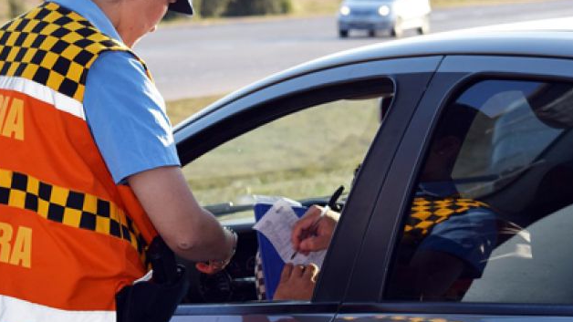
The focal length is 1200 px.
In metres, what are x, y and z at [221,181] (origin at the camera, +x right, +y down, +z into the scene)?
(-0.51, 0.17, 9.45)

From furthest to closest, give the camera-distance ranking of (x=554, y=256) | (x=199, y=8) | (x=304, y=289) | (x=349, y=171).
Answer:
(x=199, y=8)
(x=349, y=171)
(x=304, y=289)
(x=554, y=256)

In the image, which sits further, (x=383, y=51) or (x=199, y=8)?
(x=199, y=8)

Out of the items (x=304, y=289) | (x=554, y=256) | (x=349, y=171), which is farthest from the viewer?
(x=349, y=171)

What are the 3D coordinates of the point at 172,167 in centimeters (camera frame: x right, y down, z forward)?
(-22, 1, 232)

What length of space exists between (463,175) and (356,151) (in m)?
8.78

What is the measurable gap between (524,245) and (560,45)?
1.27ft

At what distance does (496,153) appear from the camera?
2608 millimetres

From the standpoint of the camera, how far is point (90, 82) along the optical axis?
2.29 metres

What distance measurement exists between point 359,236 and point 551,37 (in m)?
0.54

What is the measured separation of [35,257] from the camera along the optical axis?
2.30 metres

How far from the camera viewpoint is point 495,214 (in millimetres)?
2409

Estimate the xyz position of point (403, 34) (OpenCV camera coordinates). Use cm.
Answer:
(326, -354, 3362)

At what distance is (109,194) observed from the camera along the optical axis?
236 cm

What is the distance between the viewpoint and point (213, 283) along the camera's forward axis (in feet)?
10.7

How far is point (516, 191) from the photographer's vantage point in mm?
2439

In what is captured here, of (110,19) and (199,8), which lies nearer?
(110,19)

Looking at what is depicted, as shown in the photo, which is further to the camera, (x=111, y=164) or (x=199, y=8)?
(x=199, y=8)

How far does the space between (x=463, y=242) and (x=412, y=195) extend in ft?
0.45

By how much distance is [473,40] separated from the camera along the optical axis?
2449 mm

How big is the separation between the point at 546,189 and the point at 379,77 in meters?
0.43

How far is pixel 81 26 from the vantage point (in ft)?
7.79

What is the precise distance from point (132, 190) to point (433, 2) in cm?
5906
